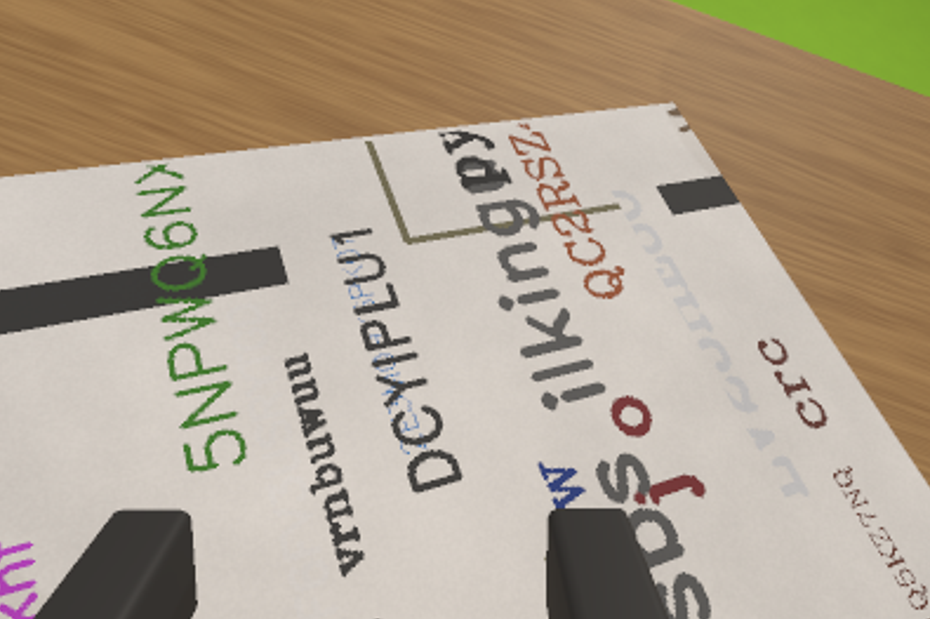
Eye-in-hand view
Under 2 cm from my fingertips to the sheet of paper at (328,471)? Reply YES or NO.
NO

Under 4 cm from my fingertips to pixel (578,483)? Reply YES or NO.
NO

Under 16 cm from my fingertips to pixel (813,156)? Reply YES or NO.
NO

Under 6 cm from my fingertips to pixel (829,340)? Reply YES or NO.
NO

